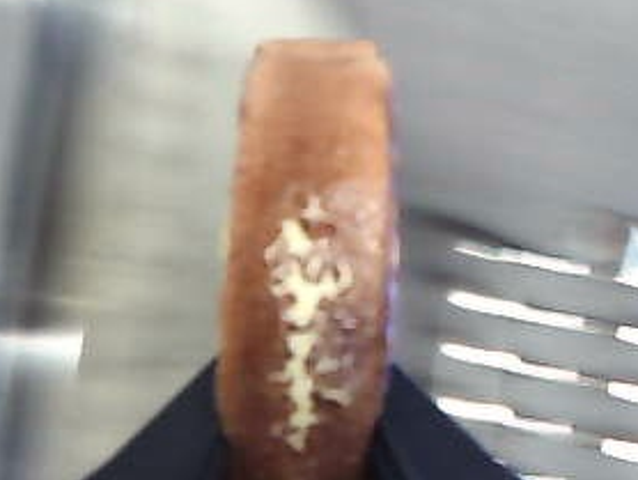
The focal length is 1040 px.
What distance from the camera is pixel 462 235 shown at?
38.2 cm

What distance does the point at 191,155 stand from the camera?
0.28 meters

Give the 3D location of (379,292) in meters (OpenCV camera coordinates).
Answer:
(0.006, 0.005, 0.100)

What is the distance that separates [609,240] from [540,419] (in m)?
0.07

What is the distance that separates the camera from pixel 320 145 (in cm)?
10.0

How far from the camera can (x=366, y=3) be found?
392 mm

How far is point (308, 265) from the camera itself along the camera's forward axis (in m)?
0.10

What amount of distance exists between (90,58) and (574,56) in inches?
7.69

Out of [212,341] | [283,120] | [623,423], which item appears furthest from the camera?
[623,423]

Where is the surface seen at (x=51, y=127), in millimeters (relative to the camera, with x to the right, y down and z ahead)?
(-60, -25, 232)

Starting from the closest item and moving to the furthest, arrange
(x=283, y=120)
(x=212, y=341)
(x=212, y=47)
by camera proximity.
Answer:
(x=283, y=120) < (x=212, y=47) < (x=212, y=341)

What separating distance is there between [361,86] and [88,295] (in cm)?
15.5

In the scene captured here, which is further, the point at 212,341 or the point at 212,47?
the point at 212,341

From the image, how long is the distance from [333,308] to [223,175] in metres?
0.21

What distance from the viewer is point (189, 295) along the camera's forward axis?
29.7 cm

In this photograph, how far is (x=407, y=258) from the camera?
0.39 meters

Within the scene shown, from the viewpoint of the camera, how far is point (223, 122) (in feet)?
0.99

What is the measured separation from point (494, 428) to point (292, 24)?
159 mm

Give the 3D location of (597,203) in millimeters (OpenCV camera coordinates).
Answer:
(97, -13, 365)

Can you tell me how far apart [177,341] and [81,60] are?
9.4cm

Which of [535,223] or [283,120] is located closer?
[283,120]

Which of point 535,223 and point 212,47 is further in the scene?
point 535,223

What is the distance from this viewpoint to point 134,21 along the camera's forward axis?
0.25m
